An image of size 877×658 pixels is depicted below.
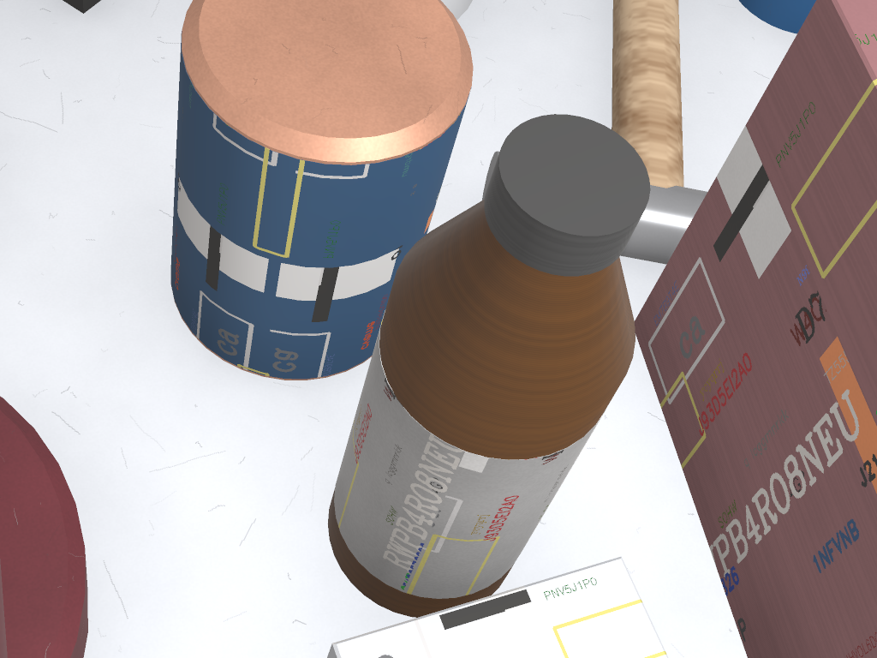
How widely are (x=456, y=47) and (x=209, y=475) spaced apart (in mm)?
141

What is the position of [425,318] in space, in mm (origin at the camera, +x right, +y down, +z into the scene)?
(-3, -2, 280)

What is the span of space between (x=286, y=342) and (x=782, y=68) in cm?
15.5

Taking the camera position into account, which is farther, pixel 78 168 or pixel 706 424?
pixel 78 168

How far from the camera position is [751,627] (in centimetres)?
38.0

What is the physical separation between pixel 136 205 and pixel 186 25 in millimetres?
111

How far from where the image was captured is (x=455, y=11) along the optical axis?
49.9 centimetres

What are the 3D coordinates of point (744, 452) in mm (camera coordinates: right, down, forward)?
(86, 35, 376)

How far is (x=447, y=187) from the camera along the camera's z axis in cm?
46.0

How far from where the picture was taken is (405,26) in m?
0.342

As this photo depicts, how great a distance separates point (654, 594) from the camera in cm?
39.1

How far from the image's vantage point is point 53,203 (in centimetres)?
42.5

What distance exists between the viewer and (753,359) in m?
0.367

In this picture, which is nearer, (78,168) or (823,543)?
(823,543)

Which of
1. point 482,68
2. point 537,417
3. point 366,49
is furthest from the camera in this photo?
point 482,68

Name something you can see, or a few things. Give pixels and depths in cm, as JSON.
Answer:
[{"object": "can", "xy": [307, 170], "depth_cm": 32.1}]

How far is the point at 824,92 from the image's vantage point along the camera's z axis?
324mm

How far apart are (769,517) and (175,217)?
0.186 meters
